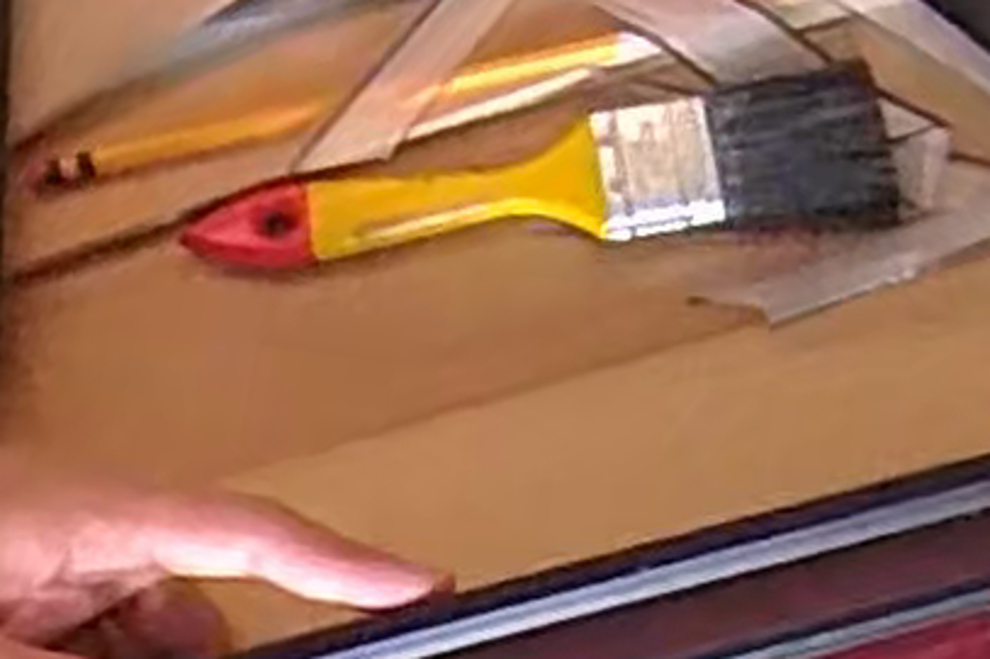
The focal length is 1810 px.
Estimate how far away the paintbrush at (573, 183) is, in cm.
50.4
